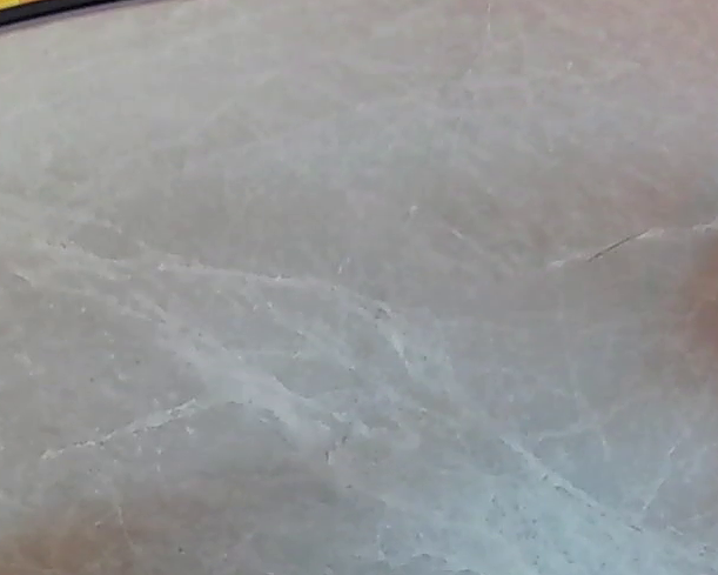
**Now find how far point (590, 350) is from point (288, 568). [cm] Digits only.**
15

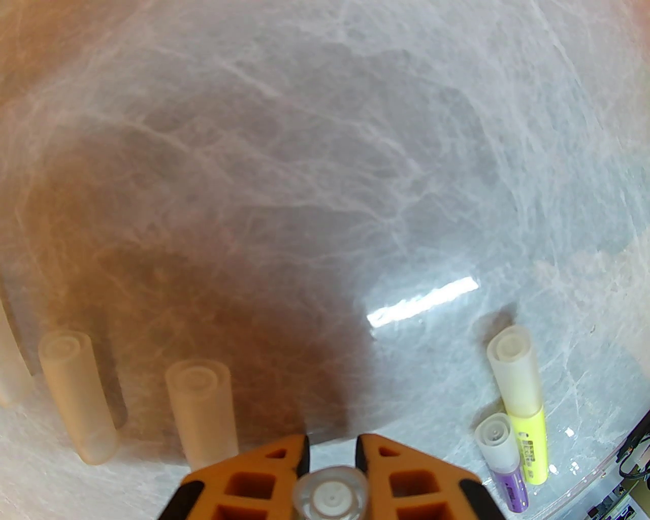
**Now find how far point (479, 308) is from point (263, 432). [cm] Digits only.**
7

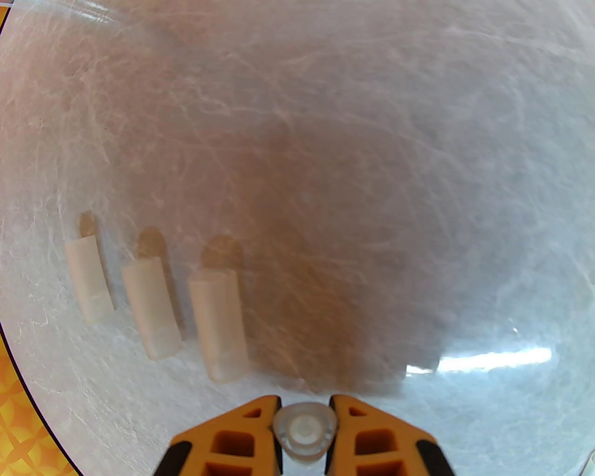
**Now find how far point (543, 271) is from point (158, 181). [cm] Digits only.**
13

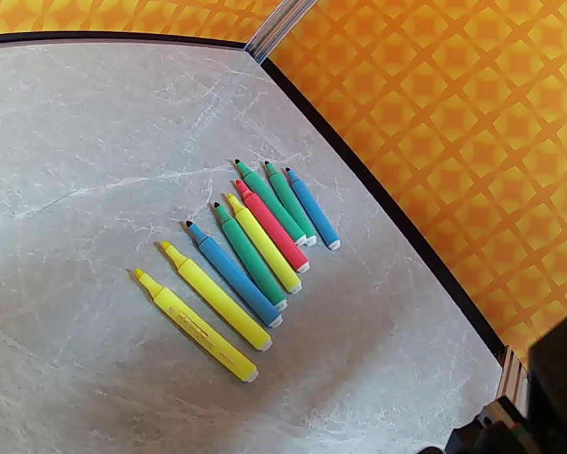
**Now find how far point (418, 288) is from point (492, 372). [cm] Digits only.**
19

